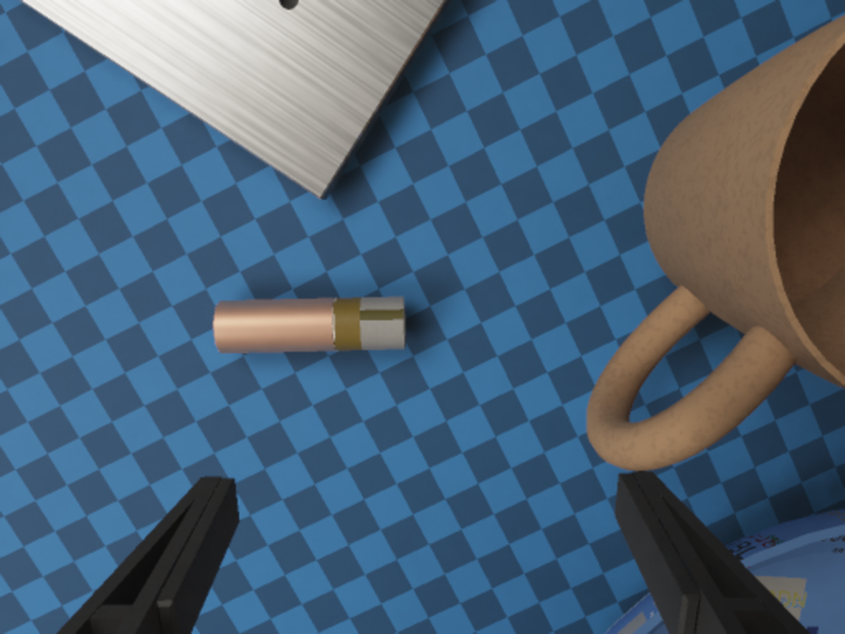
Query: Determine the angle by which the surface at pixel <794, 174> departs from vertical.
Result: 90°.
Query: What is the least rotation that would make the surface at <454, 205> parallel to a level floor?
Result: 0°.
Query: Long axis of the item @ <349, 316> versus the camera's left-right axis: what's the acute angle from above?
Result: 1°.
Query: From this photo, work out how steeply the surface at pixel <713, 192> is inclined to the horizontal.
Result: 86°.
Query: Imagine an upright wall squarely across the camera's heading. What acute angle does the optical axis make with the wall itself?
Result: 9°.
